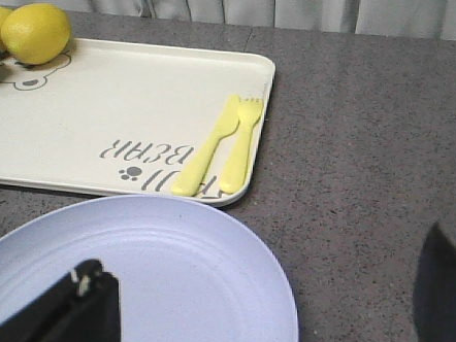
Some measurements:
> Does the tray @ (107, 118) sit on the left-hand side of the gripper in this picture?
Yes
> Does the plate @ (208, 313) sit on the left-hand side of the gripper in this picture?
Yes
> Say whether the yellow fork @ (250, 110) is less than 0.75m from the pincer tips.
Yes
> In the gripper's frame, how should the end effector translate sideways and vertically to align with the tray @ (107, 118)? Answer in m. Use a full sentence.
Aligning the claw with the tray @ (107, 118) in the gripper frame takes 0.154m to the left and 0.079m down.
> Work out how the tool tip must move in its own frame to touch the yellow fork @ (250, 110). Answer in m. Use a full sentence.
The fingertips will meet the yellow fork @ (250, 110) after a gripper-frame move of 0.009m to the left, 0.072m down and 0.408m forward.
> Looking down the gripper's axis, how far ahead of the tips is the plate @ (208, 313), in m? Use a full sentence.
The plate @ (208, 313) lies ahead of the gripper tips, along the gripper axis, by 0.184m.
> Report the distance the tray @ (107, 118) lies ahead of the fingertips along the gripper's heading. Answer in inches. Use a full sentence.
Depth-wise, along the approach, the tray @ (107, 118) lies in front of the fingers by 15.8in.
